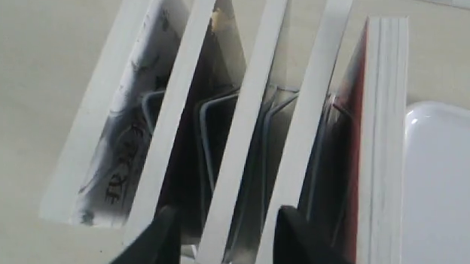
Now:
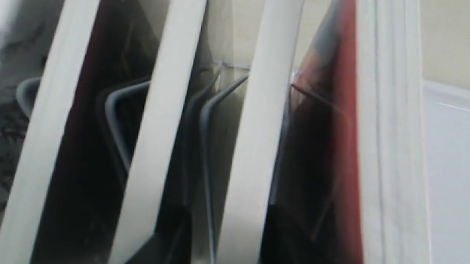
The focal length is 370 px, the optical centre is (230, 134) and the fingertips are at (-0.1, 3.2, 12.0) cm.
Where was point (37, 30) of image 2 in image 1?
[155, 59]
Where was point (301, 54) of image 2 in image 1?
[338, 81]
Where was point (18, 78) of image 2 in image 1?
[143, 91]
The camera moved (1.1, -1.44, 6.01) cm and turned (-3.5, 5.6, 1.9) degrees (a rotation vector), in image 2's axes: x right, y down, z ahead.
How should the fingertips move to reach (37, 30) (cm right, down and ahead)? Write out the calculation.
Match in image 1: (155, 59)
Lens distortion: small
Corrected for the turn = (155, 59) rotated by (3.5, -5.6, -1.9) degrees = (112, 36)
Shift in x = 112 − 37 = 75 px
Pixels from centre = 112 − 230 = -118 px
Depth = (focal length × move right − pixels from centre × move ahead) ÷ shift = (370 × 1.1 − (-118) × 6.01) ÷ 75 = (407 − (-709.18)) ÷ 75 = 1116.18 ÷ 75 = 14.9 cm
Right of the camera = (x − centre x) × depth ÷ focal length = (37 − 230) × 14.9 ÷ 370 = -7.8 cm
Down from the camera = (y − centre y) × depth ÷ focal length = (30 − 134) × 14.9 ÷ 370 = -4.2 cm
Offset = (right, down, depth) − fingertips = (-7.8, -4.2, 14.9) − (-0.1, 3.2, 12.0) = (-7.7, -7.4, 2.9) cm
Between the fingers? no
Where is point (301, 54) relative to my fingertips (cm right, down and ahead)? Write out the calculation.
Match in image 1: (338, 81)
Lens distortion: small
Corrected for the turn = (338, 81) rotated by (3.5, -5.6, -1.9) degrees = (299, 56)
Shift in x = 299 − 301 = -2 px, too small to triangulate
Estimated depth ≈ 33.0 cm
Right of the camera = (x − centre x) × depth ÷ focal length = (301 − 230) × 33.0 ÷ 370 = 6.3 cm
Down from the camera = (y − centre y) × depth ÷ focal length = (54 − 134) × 33.0 ÷ 370 = -7.1 cm
Offset = (right, down, depth) − fingertips = (6.3, -7.1, 33.0) − (-0.1, 3.2, 12.0) = (6.4, -10.3, 21.0) cm
Between the fingers? no
